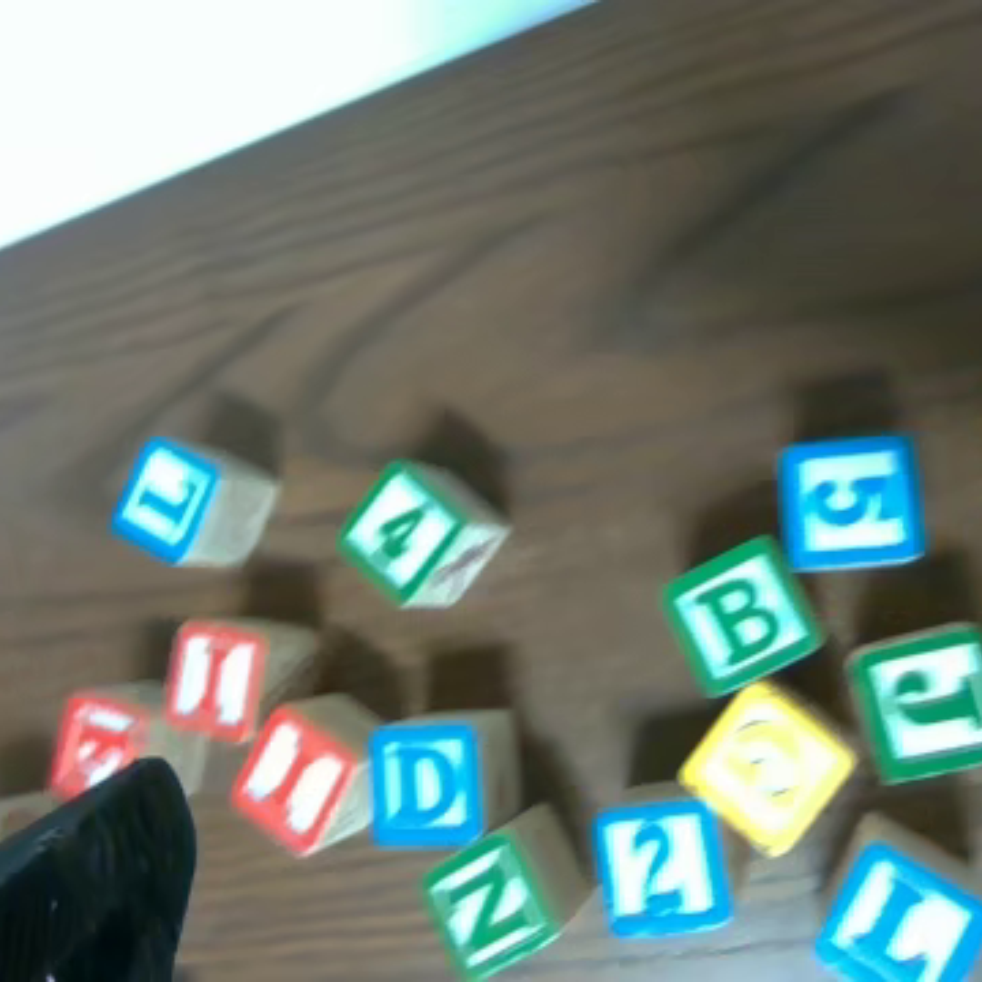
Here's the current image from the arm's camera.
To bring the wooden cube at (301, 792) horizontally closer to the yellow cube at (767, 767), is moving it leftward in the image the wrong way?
Yes
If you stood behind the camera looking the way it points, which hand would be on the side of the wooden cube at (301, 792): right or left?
Left
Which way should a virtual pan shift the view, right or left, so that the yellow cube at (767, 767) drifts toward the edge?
Left
